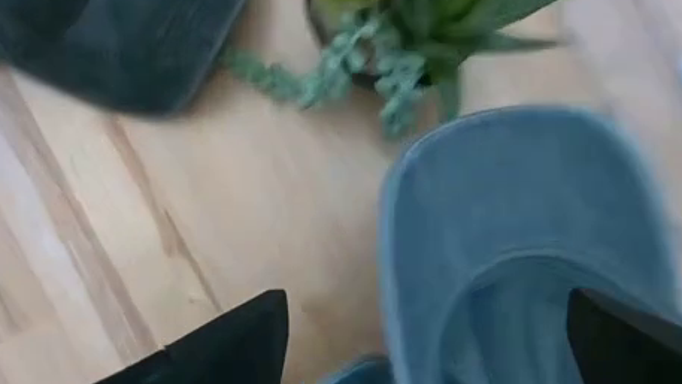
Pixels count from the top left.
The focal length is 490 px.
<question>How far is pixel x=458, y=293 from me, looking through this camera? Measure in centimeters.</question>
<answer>25.4 centimeters</answer>
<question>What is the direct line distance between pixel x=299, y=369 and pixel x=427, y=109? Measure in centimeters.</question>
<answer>19.0 centimeters</answer>
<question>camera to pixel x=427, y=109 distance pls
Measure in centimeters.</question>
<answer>32.2 centimeters</answer>
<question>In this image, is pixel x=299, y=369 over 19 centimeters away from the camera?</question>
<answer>Yep</answer>
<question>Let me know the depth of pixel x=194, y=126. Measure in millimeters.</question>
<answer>329 millimeters</answer>
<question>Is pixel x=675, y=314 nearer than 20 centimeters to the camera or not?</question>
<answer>Nope</answer>
